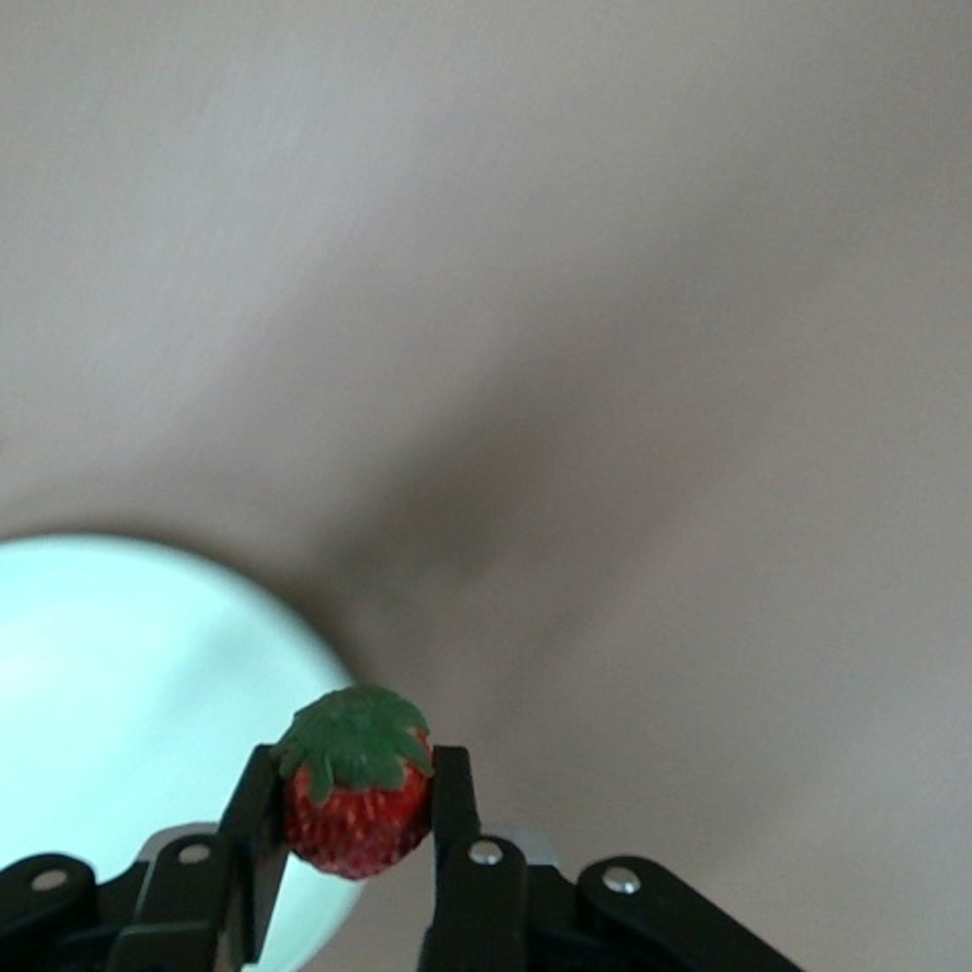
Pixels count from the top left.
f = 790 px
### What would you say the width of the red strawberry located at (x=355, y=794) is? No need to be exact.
26 millimetres, roughly.

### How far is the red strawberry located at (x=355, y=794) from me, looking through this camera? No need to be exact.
Estimated at 140 millimetres.

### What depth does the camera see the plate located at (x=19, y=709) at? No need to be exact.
Its depth is about 276 millimetres.

